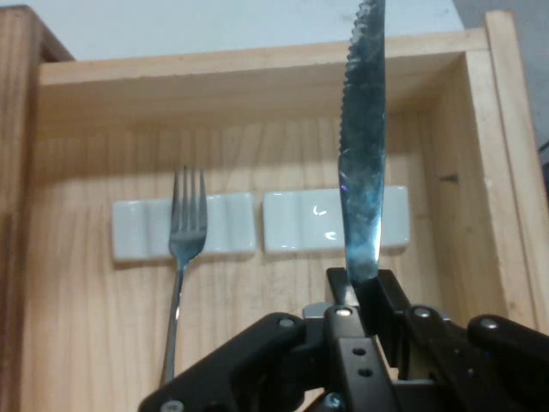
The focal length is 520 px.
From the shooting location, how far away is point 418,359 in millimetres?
124

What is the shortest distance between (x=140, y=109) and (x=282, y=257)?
15.2cm

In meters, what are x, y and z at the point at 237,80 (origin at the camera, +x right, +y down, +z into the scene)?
(-0.025, -0.084, 0.348)

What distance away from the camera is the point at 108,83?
341 millimetres

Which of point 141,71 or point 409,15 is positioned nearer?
point 141,71

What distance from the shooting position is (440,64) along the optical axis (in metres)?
0.344

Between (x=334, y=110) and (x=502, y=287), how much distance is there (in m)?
0.182

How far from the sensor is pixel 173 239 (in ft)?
1.252

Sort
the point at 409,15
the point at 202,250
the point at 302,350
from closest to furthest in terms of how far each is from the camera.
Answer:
1. the point at 302,350
2. the point at 202,250
3. the point at 409,15

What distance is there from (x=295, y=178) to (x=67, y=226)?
0.183 metres

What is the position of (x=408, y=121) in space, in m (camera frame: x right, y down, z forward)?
(0.106, -0.067, 0.414)

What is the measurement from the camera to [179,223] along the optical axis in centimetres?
38.3

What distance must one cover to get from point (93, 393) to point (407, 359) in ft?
1.019

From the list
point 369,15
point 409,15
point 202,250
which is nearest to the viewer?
point 369,15

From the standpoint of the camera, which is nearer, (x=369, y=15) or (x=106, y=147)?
(x=369, y=15)

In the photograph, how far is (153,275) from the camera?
39.7 centimetres

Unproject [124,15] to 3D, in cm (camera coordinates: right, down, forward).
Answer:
(-13.1, -16.6, 45.6)

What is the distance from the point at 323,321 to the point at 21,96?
25.5 cm

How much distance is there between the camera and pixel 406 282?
0.385 metres

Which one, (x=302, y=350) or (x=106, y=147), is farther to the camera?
(x=106, y=147)

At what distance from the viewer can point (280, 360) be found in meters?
0.128

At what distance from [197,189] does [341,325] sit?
28.7 centimetres

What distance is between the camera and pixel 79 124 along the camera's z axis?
1.313 feet
